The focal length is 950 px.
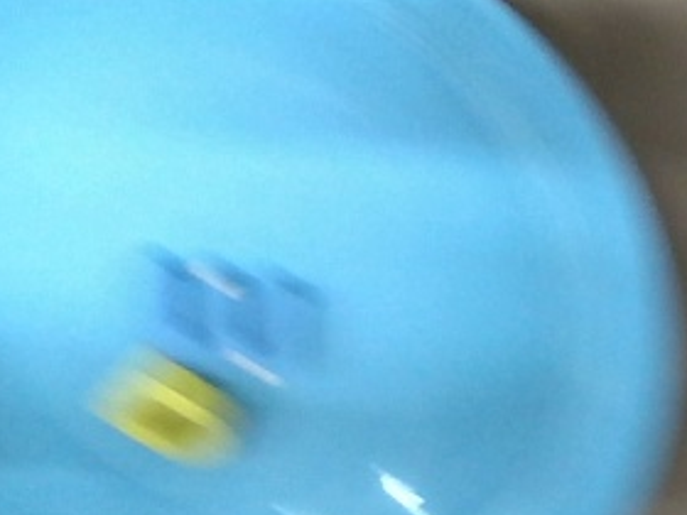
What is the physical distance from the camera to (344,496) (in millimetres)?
235

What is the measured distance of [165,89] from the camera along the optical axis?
0.21 meters

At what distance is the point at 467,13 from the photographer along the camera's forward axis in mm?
178

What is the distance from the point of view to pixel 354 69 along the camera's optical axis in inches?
7.75

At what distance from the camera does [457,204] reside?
203mm

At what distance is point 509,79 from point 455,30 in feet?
0.05

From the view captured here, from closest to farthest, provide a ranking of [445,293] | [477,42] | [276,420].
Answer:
[477,42] < [445,293] < [276,420]

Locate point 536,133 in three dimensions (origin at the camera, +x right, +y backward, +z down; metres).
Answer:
(0.039, -0.189, -0.025)

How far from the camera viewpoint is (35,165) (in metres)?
0.22

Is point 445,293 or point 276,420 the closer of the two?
point 445,293

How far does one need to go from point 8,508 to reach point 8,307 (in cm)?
5.2

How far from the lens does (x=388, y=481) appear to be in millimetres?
231

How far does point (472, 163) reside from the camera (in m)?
0.20

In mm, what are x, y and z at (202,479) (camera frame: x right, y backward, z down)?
(-34, -243, 55)

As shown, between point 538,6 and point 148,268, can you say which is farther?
point 148,268

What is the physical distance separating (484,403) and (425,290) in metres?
0.03

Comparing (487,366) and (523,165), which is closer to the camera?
(523,165)

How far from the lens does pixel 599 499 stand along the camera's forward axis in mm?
205

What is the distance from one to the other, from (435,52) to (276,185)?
47 mm

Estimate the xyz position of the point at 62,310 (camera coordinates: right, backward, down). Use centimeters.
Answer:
(-6.5, -23.5, 1.3)

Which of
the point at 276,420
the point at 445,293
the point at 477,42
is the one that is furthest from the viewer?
the point at 276,420

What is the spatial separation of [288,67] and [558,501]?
114 millimetres
